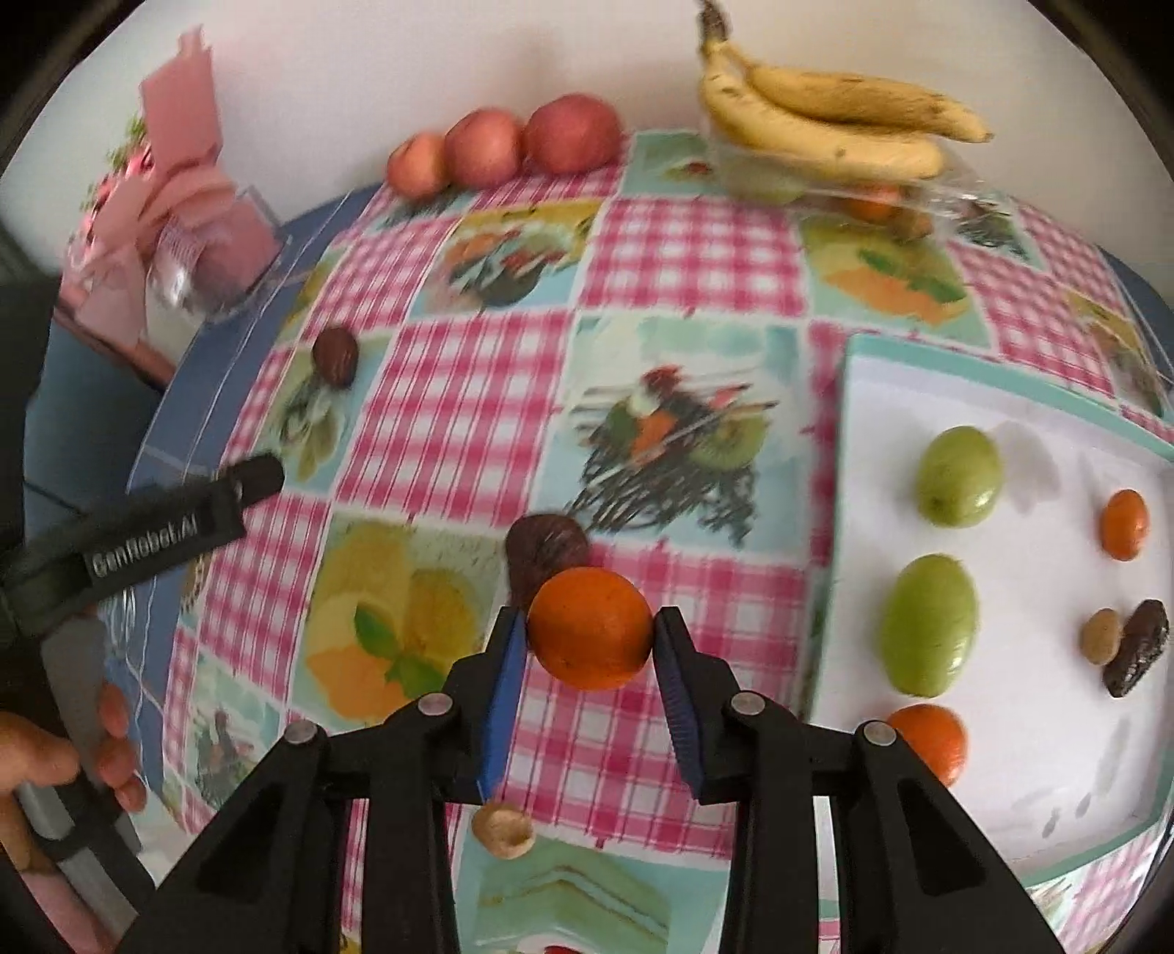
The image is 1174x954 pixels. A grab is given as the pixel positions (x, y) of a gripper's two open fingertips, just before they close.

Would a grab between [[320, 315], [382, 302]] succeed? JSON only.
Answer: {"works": false, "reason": "misses"}

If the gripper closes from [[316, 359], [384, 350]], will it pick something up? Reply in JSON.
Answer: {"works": true}

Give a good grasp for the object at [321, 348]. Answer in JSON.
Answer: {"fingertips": [[321, 399], [369, 330]]}

